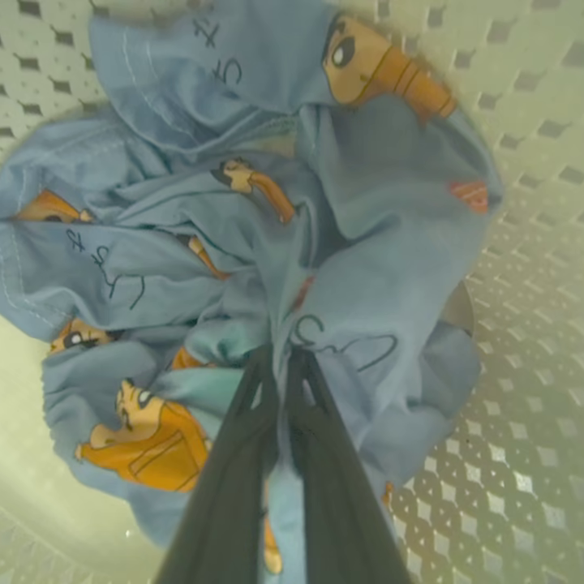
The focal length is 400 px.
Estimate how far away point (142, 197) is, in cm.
14.7
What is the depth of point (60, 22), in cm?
10.3
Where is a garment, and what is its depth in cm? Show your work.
Position in the image: (178, 248)
Edges: (73, 473), (406, 57)
Apparent span = √((406 − 73)² + (473 − 57)²) = 533 px
True span ≈ 17.8 cm
Distance from the camera = focal length × true span / apparent span = 400 × 17.8 / 533 = 13.4 cm
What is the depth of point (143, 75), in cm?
12.3
